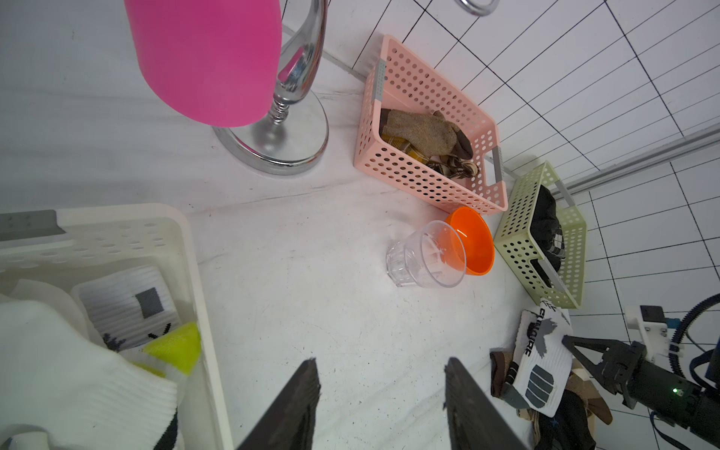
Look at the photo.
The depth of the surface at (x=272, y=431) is 6.2 centimeters.
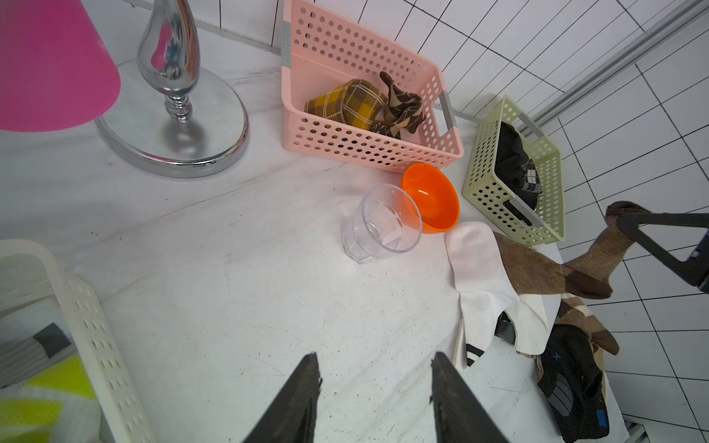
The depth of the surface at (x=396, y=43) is 44.7 centimeters.
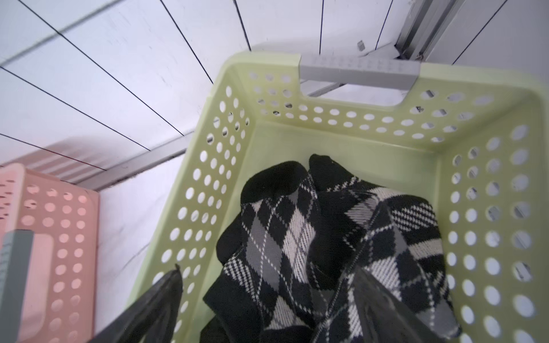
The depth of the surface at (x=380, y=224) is 12.4 centimeters.
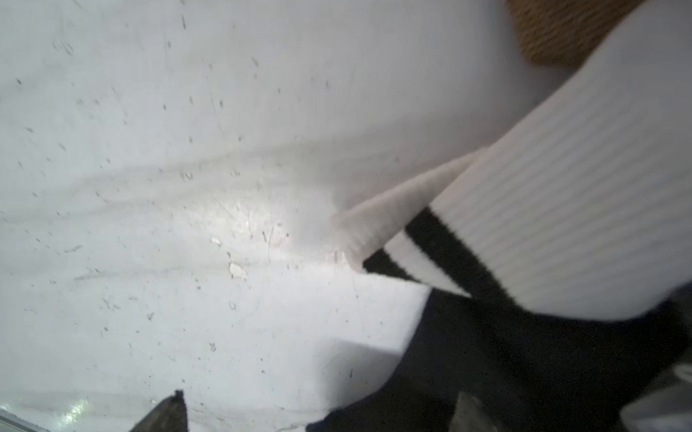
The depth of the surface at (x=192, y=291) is 14.6 centimeters.
